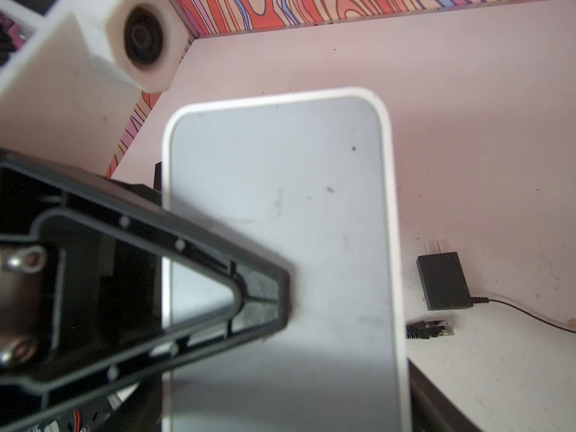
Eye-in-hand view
the spot at x=486, y=113 or the spot at x=68, y=274 farther away	the spot at x=486, y=113
the spot at x=171, y=181 depth from viewpoint	7.6 centimetres
sensor-to-spot at x=311, y=30 distance	49.7 centimetres
the spot at x=68, y=274 / the spot at x=311, y=30 distance	57.9 centimetres
farther from viewpoint the spot at x=193, y=391 vs the spot at x=516, y=151	the spot at x=516, y=151
sensor-to-spot at x=295, y=223 distance	7.0 centimetres
